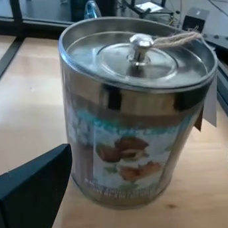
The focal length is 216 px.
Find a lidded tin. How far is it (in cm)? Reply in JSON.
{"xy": [138, 109], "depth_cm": 8.5}
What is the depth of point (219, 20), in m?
3.342
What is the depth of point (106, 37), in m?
0.116
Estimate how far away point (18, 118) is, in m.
0.177
